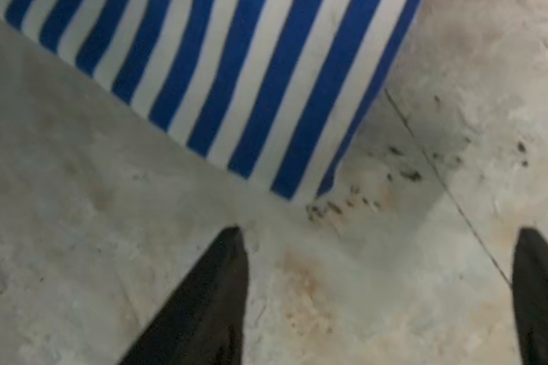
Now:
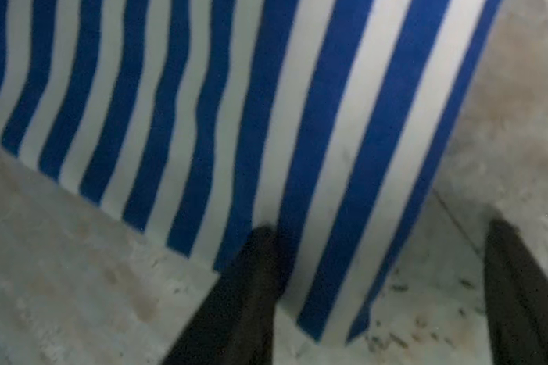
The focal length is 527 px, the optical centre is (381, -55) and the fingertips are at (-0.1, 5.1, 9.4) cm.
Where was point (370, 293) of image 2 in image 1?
[339, 150]
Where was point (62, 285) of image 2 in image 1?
[18, 182]
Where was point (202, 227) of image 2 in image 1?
[185, 98]
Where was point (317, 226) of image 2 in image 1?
[299, 88]
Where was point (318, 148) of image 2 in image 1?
[310, 12]
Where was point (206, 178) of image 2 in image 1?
[195, 51]
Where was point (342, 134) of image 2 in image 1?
out of view
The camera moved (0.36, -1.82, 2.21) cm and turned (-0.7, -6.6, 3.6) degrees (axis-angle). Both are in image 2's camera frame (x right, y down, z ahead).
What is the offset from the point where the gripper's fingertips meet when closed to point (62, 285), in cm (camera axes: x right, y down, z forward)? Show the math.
In image 1: (18, 182)
Lens distortion: small
Corrected for the turn = (18, 182) rotated by (0.7, 6.6, -3.6) degrees = (117, 178)
Parallax in y = 178 - 285 = -107 px
Pixels from centre = 178 - (-55) = 233 px
Depth = (focal length * move down - pixels from centre * move ahead) / parallax = (527 * (-1.82) - 233 * 2.21) / (-107) = (-959.14 - 514.93) / (-107) = -1474.07 / (-107) = 13.8 cm
Right of the camera ≈ -8.4 cm
Down from the camera ≈ 8.4 cm
From the fingertips = (right, down, depth) - fingertips = (-8.4, 8.4, 13.8) - (-0.1, 5.1, 9.4) = (-8.3, 3.3, 4.4) cm
Between the fingers? no
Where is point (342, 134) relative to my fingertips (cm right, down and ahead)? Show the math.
In image 1: out of view, so can't triangulate
Depth by eye ≈ 9.7 cm
Right of the camera ≈ -0.7 cm
Down from the camera ≈ 3.2 cm
From the fingertips = (right, down, depth) - fingertips = (-0.7, 3.2, 9.7) - (-0.1, 5.1, 9.4) = (-0.6, -1.9, 0.3) cm
Between the fingers? maybe
